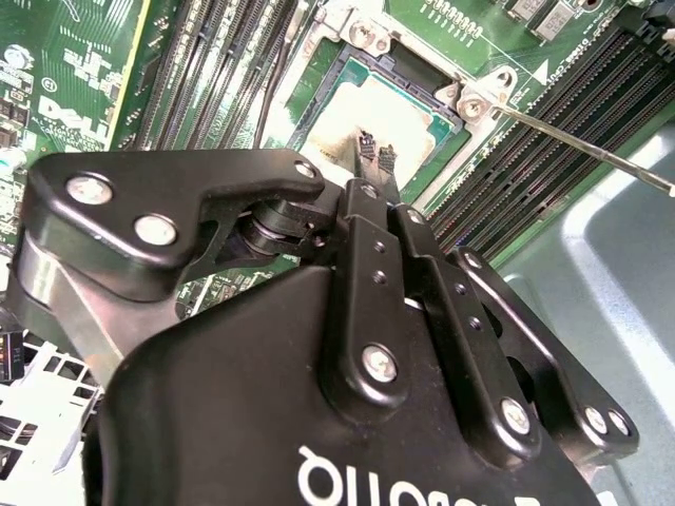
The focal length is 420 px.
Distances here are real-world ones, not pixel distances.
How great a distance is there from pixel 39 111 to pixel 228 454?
0.17 metres

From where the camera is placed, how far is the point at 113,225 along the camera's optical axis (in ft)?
0.23

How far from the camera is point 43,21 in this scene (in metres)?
0.14

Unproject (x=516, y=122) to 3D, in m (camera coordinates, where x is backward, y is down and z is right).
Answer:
(-0.154, -0.048, 0.067)

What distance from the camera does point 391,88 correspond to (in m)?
0.14

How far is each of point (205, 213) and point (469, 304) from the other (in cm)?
6.4

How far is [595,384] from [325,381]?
0.08m

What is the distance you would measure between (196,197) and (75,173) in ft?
0.07

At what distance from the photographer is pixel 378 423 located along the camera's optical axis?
2.64 inches

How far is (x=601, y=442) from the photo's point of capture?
8.6 cm

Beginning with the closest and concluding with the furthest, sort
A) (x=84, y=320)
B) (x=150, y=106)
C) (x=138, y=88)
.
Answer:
(x=84, y=320) → (x=138, y=88) → (x=150, y=106)

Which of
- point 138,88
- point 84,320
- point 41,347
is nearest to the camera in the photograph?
point 84,320

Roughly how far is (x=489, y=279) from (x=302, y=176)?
6.2 cm

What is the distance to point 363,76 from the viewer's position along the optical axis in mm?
140

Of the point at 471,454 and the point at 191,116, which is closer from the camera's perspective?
the point at 471,454

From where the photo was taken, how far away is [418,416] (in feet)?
0.24

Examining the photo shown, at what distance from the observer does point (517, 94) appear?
0.485 ft

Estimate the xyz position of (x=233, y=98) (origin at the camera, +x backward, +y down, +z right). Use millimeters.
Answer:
(-150, -55, -37)

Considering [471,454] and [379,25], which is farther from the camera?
[379,25]

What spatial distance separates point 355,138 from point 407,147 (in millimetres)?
20

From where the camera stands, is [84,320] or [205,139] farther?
[205,139]

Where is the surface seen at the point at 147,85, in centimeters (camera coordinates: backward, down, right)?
(-13.7, -5.5, -6.2)

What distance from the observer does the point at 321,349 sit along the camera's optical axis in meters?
0.07
